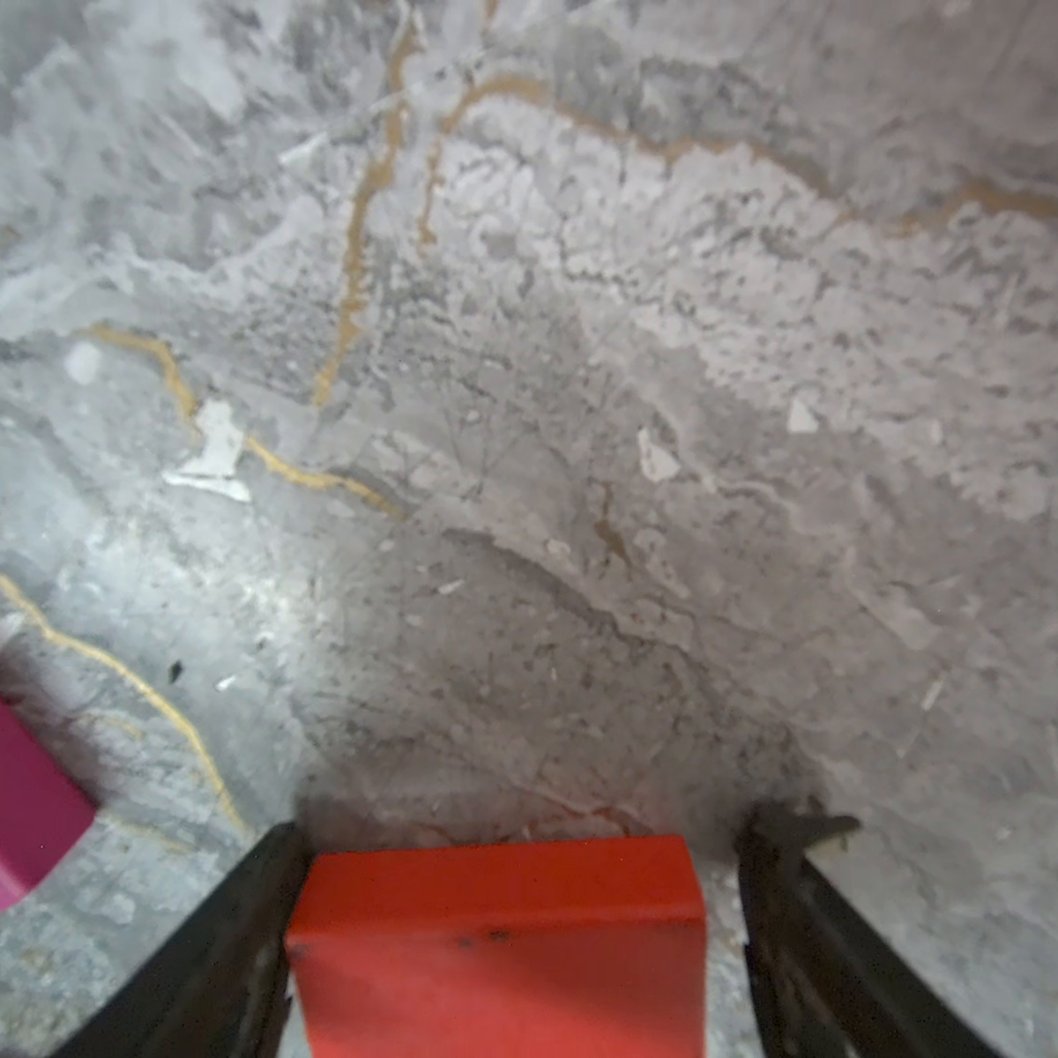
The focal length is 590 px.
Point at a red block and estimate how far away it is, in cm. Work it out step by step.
Position in the image: (490, 949)
Edge pixels: (287, 947), (704, 947)
Apparent size = 704 − 287 = 417 px
Physical size ≈ 5.8 cm
Depth = focal length × physical size ÷ apparent size = 590 × 5.8 ÷ 417 = 8.2 cm
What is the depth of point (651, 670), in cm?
8.8
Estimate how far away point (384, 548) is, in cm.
8.3
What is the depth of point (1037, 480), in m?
0.08
